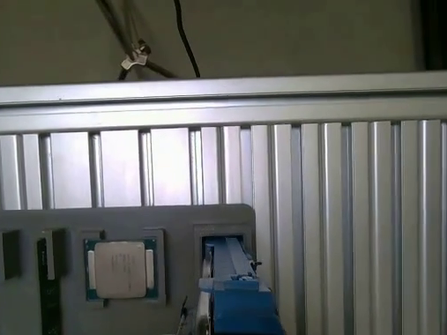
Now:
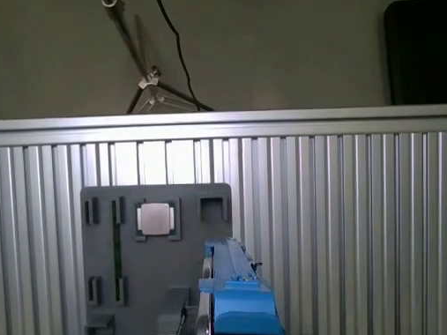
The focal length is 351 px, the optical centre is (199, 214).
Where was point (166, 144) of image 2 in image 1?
[141, 135]
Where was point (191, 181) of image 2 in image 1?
[186, 199]
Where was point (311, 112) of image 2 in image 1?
[395, 79]
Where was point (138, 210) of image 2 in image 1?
[90, 254]
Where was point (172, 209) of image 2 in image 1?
[150, 252]
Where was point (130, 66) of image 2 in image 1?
[116, 46]
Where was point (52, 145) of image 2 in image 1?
out of view
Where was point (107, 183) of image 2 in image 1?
[38, 205]
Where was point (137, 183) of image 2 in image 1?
[91, 205]
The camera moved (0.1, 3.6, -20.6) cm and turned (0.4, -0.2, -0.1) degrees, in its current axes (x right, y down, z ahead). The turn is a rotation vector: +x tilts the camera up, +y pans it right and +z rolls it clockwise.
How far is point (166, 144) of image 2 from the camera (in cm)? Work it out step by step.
Same point in image 1: (141, 135)
Lens distortion: small
Without the rotation = (141, 135) rotated by (-0.4, 0.2, 0.1) degrees = (142, 138)
Shift in x = 142 - 166 = -24 px
Pixels from centre = 142 - 199 = -57 px
Depth = (focal length * move right - pixels from centre * move ahead) / shift = (351 * 0.1 - (-57) * (-20.6)) / (-24) = (35.1 - 1174.2) / (-24) = -1139.1 / (-24) = 47.5 cm
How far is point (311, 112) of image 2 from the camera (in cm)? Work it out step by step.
Same point in image 1: (395, 79)
Lens distortion: small
Without the rotation = (395, 79) rotated by (-0.4, 0.2, 0.1) degrees = (396, 82)
Shift in x = 396 - 311 = 85 px
Pixels from centre = 396 - 199 = 197 px
Depth = (focal length * move right - pixels from centre * move ahead) / shift = (351 * 0.1 - 197 * (-20.6)) / 85 = (35.1 - (-4058.2)) / 85 = 4093.3 / 85 = 48.2 cm
